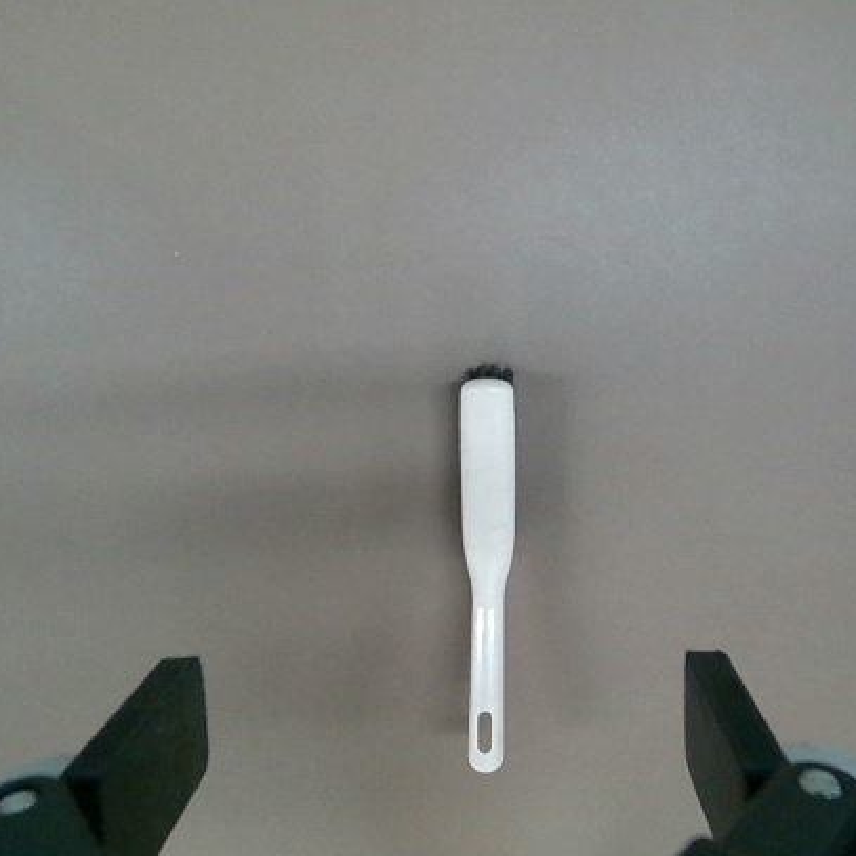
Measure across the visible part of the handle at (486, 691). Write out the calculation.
Real size ≈ 11.5 cm
Opposite edges: (486, 606), (486, 772)
Size in pixels = 772 - 606 = 166 px
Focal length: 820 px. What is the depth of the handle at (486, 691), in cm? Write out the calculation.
Distance from the camera = focal length * real size / size in pixels = 820 * 11.5 / 166 = 56.8 cm
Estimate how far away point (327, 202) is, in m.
0.608
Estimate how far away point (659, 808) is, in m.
0.660
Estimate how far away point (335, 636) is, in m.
0.652
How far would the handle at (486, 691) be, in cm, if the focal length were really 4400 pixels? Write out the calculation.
Distance from the camera = focal length * real size / size in pixels = 4400 * 11.5 / 166 = 304.8 cm
